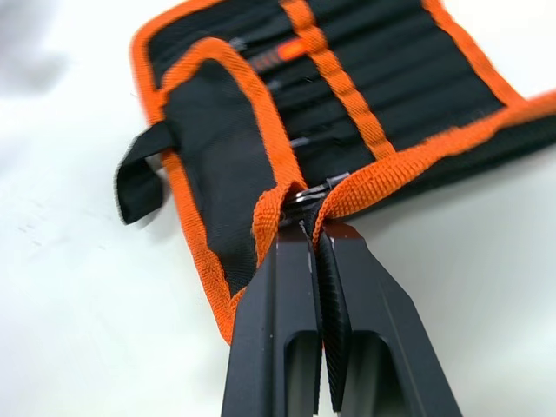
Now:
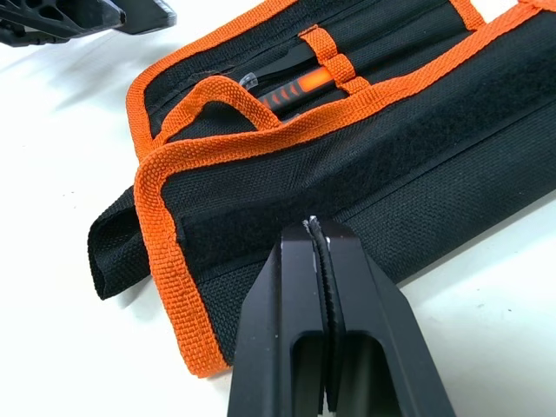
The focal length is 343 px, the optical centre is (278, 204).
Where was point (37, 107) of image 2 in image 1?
out of view
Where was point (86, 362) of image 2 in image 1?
[77, 375]
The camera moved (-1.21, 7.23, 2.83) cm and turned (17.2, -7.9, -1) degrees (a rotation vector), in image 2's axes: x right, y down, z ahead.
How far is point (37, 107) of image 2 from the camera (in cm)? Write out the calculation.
Match in image 1: out of view, so can't triangulate
Estimated depth ≈ 22.0 cm
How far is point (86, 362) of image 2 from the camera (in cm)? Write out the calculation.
Match in image 1: (77, 375)
Lens distortion: small
Corrected for the turn = (77, 375) rotated by (-17.2, 7.9, 1) degrees = (96, 506)
Parallax in y = 506 − 362 = 144 px
Pixels from centre = 506 − 204 = 302 px
Depth = (focal length × move down − pixels from centre × move ahead) ÷ parallax = (343 × 7.23 − 302 × 2.83) ÷ 144 = (2479.89 − 854.66) ÷ 144 = 1625.23 ÷ 144 = 11.3 cm
